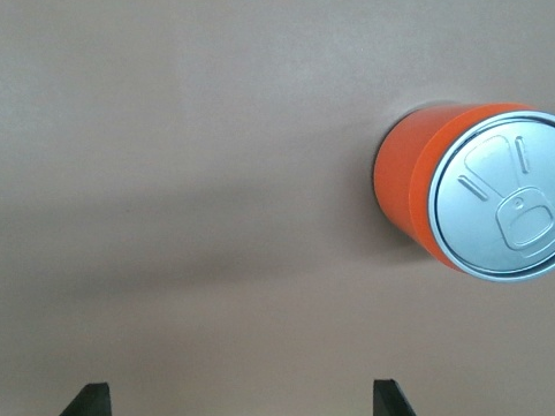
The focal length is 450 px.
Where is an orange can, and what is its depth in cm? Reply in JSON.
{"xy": [493, 186], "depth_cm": 42.0}
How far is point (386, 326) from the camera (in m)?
0.668
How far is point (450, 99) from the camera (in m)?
0.591
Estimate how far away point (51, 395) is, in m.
0.699
